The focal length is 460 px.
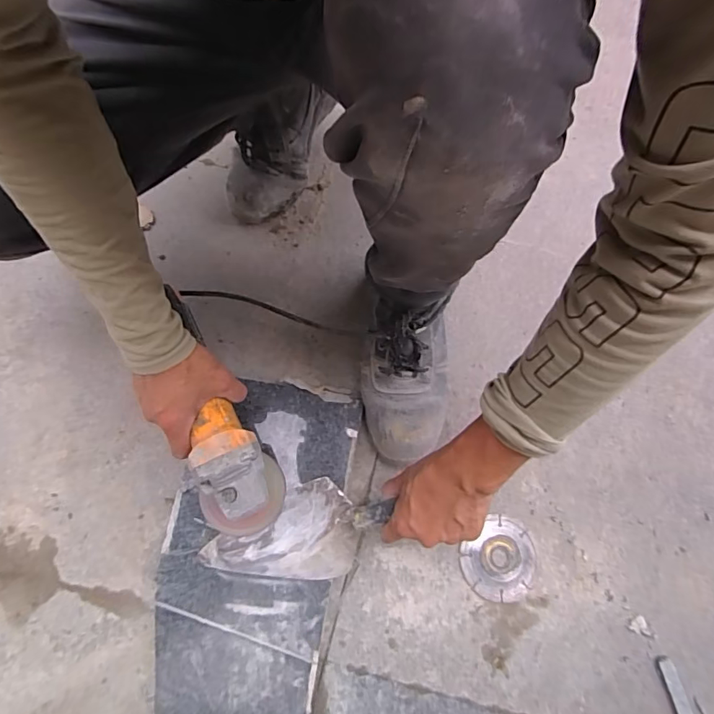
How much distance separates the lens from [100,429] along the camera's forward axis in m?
0.593

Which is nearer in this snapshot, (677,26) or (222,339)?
(677,26)

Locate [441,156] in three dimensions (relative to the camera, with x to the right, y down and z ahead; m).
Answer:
(0.035, -0.082, 0.187)

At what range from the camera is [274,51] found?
38.5 centimetres

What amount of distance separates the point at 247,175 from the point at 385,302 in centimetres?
29.3

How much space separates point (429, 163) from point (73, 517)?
60.4cm

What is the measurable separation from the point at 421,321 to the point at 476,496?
0.678 feet

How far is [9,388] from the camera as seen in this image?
1.976ft

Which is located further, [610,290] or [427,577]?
[427,577]

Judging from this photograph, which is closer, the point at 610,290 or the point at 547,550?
the point at 610,290

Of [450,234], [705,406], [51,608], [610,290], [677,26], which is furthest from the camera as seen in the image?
[705,406]

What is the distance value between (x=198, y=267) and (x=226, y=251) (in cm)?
4.6

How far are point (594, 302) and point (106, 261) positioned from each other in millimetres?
368

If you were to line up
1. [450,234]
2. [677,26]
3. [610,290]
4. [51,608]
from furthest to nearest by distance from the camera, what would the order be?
[51,608] → [610,290] → [450,234] → [677,26]

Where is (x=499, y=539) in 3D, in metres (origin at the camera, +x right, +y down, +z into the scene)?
(0.179, 0.229, 0.572)

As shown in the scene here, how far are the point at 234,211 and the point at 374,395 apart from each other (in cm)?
34.2

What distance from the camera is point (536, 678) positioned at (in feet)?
1.749

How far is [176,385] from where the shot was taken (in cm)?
44.6

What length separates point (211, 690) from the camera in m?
0.499

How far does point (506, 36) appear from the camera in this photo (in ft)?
0.508

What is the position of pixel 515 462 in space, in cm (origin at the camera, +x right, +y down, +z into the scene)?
(13.3, 8.9, 38.4)

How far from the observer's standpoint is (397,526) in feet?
1.502

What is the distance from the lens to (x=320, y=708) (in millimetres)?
517
